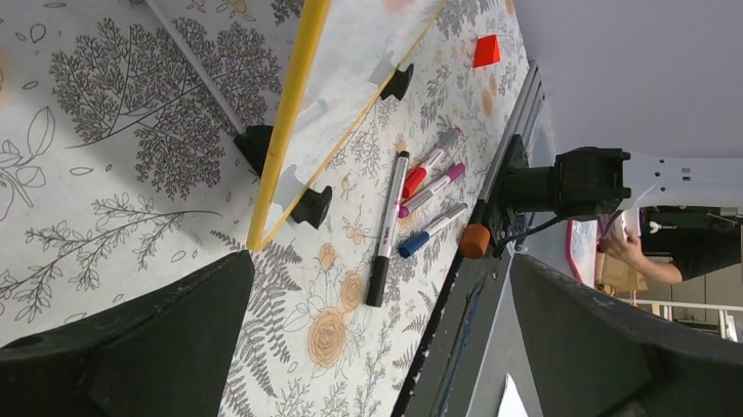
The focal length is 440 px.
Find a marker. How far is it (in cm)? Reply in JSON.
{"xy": [390, 214], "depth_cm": 37.4}
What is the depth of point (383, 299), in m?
0.371
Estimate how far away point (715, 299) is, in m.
3.944
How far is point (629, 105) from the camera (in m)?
0.800
